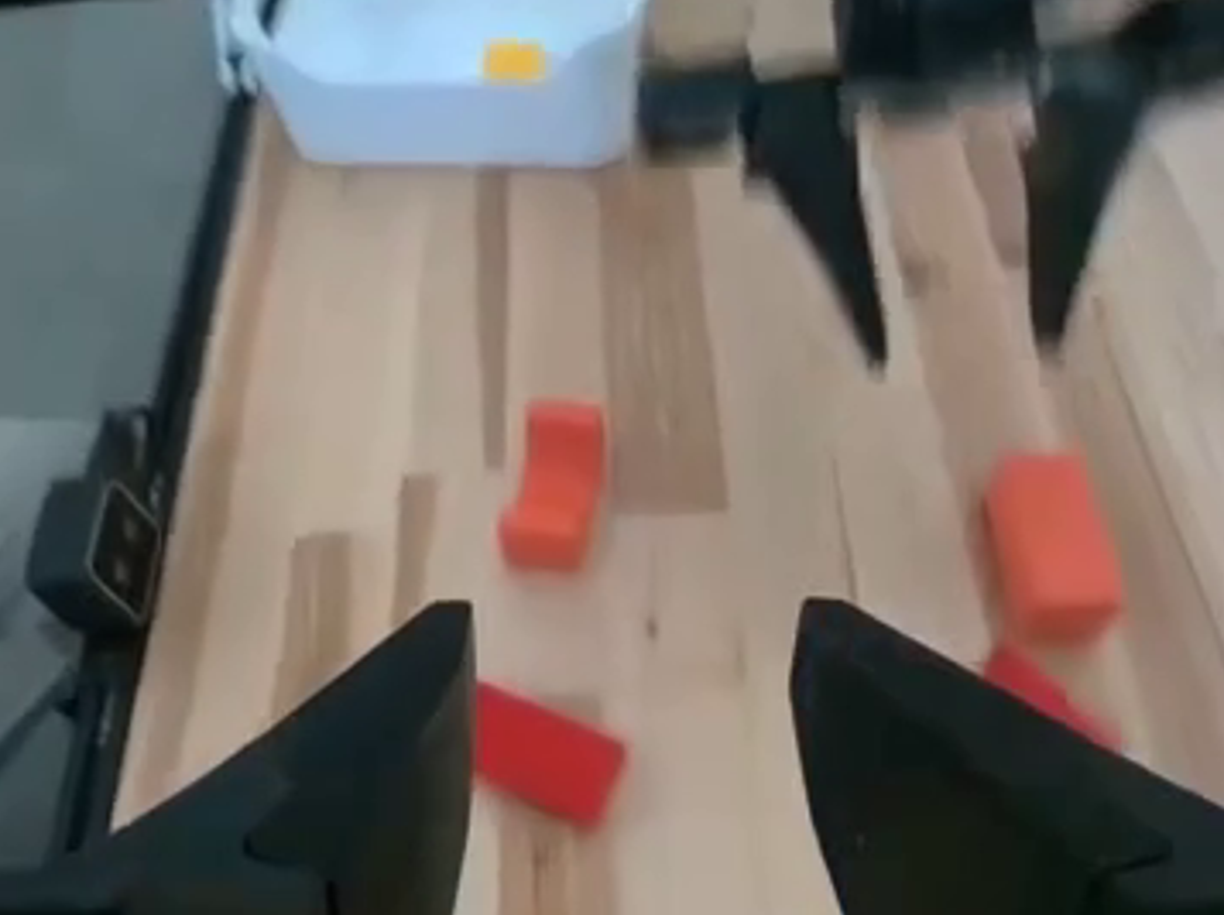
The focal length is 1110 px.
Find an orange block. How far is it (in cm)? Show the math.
Location: (1054, 556)
Opposite edges: (1030, 452), (1075, 642)
Apparent span = sqrt((1075 - 1030)^2 + (642 - 452)^2) = 195 px
Actual span: about 6.9 cm
Depth = focal length * actual span / apparent span = 1110 * 6.9 / 195 = 39.3 cm
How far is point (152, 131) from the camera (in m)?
2.02
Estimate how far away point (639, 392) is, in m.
0.48
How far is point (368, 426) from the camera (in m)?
0.48
